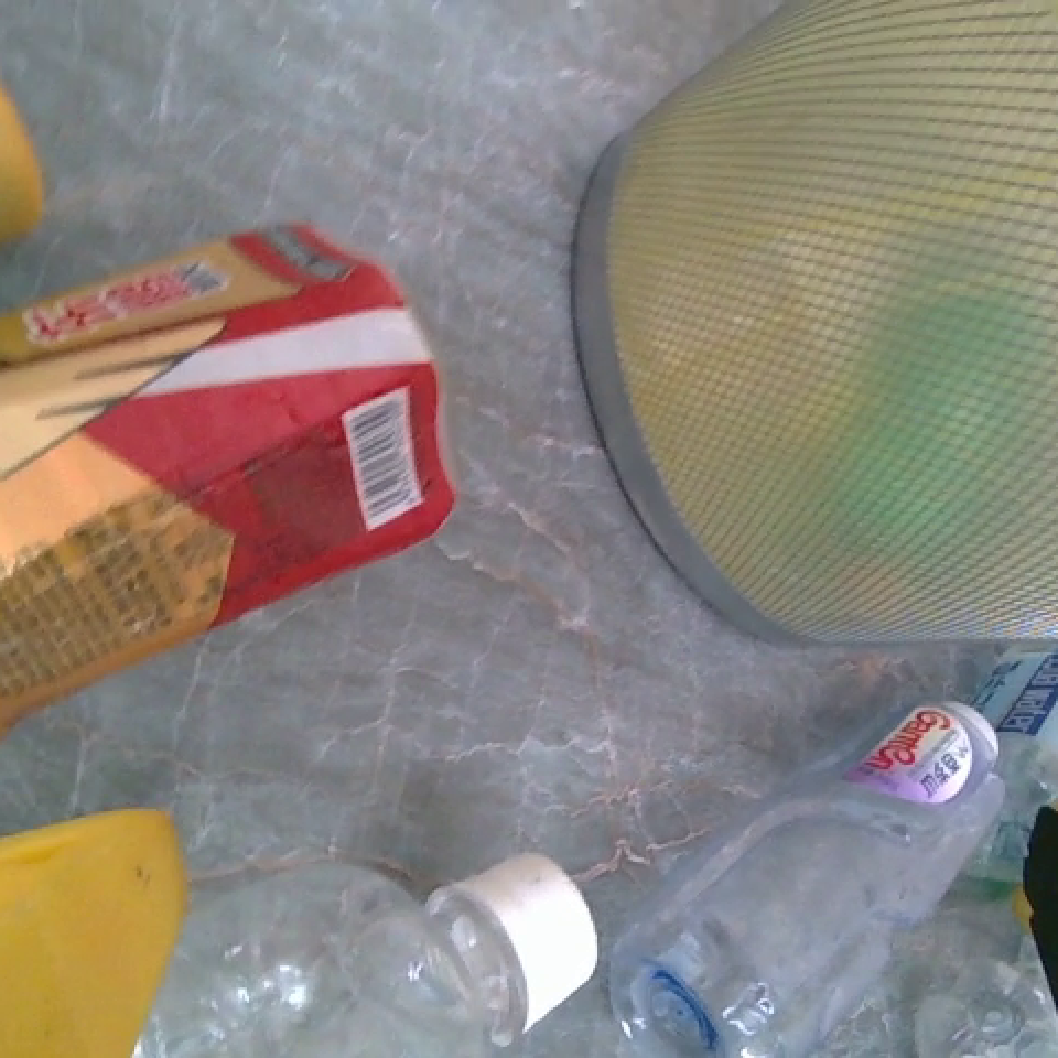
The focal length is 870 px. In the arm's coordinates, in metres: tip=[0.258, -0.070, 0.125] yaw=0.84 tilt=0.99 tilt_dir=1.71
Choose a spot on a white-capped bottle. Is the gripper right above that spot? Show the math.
White-capped bottle: at (422, 957)
Spot straight below the gripper: (204, 801)
Offset right in the picture ≈ 0.034 m
Offset up in the picture ≈ -0.030 m
Picture right, in the arm's axes = (cos(yaw), sin(yaw)) = (cos(0.84), sin(0.84)) = (0.667, 0.745)
Picture up, in the arm's axes = (-sin(yaw), cos(yaw)) = (-0.745, 0.667)
Move = offset right * picture right + offset up * picture up = 0.034 * (0.667, 0.745) + (-0.030) * (-0.745, 0.667) = (0.045, 0.005) m
New position = tip + move = (0.258, -0.070) + (0.045, 0.005) = (0.303, -0.065) m
Distance to move = sqrt(0.045^2 + 0.005^2) = 0.045 m
Lined up (within 0.02 m)? 0.045 >= 0.02, so no
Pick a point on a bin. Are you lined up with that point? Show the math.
Bin: at (951, 331)
Spot straight below the gripper: (204, 801)
Offset right in the picture ≈ 0.104 m
Offset up in the picture ≈ 0.095 m
Picture right, in the arm's axes = (cos(yaw), sin(yaw)) = (cos(0.84), sin(0.84)) = (0.667, 0.745)
Picture up, in the arm's axes = (-sin(yaw), cos(yaw)) = (-0.745, 0.667)
Move = offset right * picture right + offset up * picture up = 0.104 * (0.667, 0.745) + 0.095 * (-0.745, 0.667) = (-0.001, 0.141) m
New position = tip + move = (0.258, -0.070) + (-0.001, 0.141) = (0.257, 0.071) m
Distance to move = sqrt((-0.001)^2 + 0.141^2) = 0.141 m
Lined up (within 0.02 m)? 0.141 >= 0.02, so no
